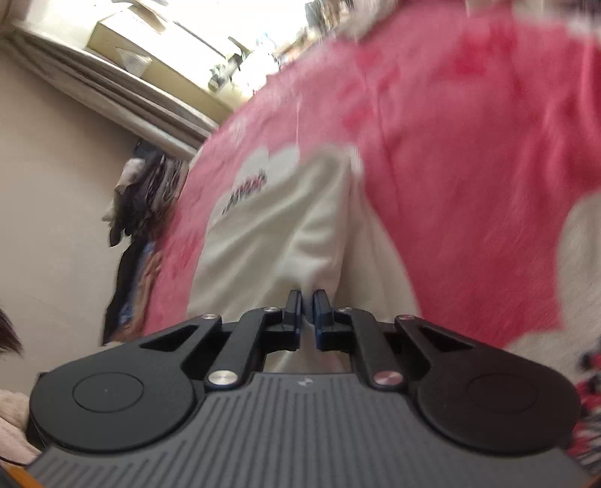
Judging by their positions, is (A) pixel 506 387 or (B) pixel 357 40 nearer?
(A) pixel 506 387

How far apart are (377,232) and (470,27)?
0.309m

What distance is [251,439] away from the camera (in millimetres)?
40

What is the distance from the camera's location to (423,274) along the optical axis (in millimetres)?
174

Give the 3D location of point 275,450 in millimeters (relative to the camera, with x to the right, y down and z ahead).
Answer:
(-5, 37, 38)

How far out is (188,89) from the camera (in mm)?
1959

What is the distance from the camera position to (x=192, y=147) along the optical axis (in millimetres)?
1778

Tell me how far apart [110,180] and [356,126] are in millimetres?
1832

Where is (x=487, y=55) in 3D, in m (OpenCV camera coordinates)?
(0.191, -0.189, 0.204)

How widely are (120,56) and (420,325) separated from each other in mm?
2547

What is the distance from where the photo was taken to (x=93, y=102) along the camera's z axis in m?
1.354

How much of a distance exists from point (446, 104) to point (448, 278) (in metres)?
0.168

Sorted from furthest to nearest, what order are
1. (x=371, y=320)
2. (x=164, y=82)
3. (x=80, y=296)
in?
(x=164, y=82) → (x=80, y=296) → (x=371, y=320)

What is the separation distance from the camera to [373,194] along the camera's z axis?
23.9 cm

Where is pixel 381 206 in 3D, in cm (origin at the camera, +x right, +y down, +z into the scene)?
(6.2, -2.4, 22.6)

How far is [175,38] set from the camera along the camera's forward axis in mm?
2037

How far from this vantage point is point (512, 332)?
118mm

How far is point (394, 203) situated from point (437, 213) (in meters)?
0.040

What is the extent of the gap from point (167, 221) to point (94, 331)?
0.973 meters

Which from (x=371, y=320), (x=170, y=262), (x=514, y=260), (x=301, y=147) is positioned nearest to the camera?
(x=371, y=320)

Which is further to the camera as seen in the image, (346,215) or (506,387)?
(346,215)

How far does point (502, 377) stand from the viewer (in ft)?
0.163

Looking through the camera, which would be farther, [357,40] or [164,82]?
[164,82]
